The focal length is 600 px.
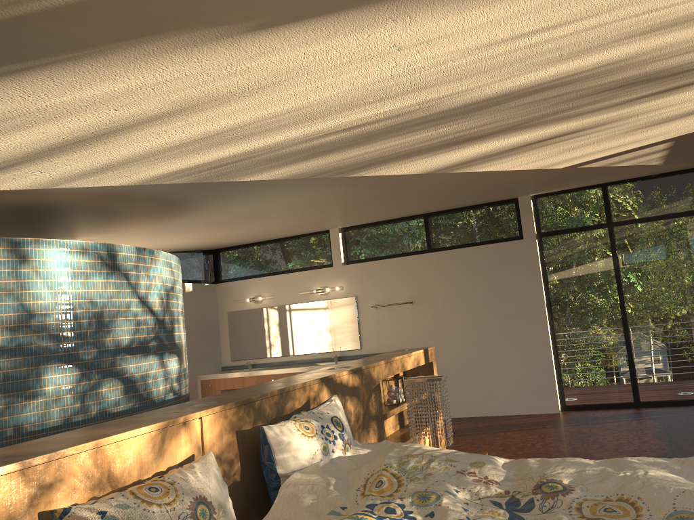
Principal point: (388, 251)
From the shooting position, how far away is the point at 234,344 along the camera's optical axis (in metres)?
8.18

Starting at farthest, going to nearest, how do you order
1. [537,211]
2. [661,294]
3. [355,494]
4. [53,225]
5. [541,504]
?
[537,211] → [661,294] → [53,225] → [355,494] → [541,504]

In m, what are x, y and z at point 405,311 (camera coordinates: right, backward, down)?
(0.20, -7.37, 0.75)

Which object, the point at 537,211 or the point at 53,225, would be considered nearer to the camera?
the point at 53,225

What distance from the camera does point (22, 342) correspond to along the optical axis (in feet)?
8.10

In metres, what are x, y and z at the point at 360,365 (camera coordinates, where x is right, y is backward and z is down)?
(-0.17, -3.57, 0.68)

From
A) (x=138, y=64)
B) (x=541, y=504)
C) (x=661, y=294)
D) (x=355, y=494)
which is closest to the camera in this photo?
(x=138, y=64)

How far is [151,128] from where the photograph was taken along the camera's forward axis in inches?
88.1

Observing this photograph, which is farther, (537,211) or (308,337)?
(308,337)

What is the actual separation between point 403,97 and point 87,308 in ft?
5.59

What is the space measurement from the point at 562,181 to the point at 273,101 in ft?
13.3

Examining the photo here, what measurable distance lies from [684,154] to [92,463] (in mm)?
5186

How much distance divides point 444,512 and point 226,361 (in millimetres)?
6859

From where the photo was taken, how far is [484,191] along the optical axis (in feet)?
18.6

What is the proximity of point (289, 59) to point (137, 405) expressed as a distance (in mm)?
1872

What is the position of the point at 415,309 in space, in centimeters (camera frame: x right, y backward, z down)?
(32, -732, 71)

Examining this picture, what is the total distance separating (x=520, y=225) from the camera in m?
7.01

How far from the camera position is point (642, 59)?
9.29 feet

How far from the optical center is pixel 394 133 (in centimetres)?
295

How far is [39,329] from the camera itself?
8.28 ft

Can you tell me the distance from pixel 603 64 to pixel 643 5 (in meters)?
0.48

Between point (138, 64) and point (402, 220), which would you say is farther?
point (402, 220)

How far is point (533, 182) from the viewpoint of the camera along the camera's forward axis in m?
5.42
